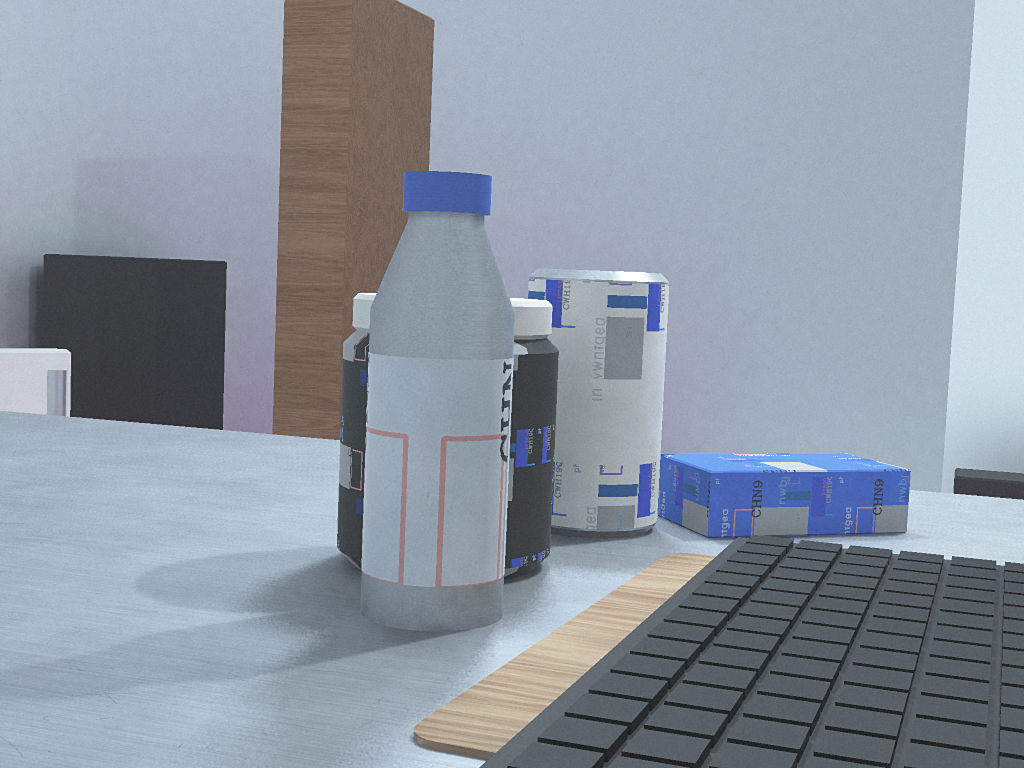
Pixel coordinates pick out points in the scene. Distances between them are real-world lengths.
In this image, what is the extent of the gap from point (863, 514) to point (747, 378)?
457.9 centimetres

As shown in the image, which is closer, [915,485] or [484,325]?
[484,325]

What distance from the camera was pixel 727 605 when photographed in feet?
1.385

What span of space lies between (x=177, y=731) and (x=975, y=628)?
0.235 metres

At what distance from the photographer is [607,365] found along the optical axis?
0.607 meters

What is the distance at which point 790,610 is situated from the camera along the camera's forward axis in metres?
0.419

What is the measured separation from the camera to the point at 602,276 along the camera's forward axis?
0.605 meters

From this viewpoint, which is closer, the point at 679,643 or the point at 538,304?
the point at 679,643

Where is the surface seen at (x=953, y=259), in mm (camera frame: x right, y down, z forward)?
(1898, -535, 5800)

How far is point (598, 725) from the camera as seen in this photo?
0.305 metres

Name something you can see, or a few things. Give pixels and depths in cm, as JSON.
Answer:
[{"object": "box", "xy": [782, 494], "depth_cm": 63.9}]

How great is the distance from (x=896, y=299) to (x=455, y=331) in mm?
5433

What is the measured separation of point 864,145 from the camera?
5421 mm

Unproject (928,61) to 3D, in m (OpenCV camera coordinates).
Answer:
(1.726, -1.337, 5.591)

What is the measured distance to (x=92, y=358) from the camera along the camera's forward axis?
11.326 feet

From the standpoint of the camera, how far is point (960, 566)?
1.638ft

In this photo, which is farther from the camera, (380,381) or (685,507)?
(685,507)

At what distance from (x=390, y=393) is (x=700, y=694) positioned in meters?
0.162
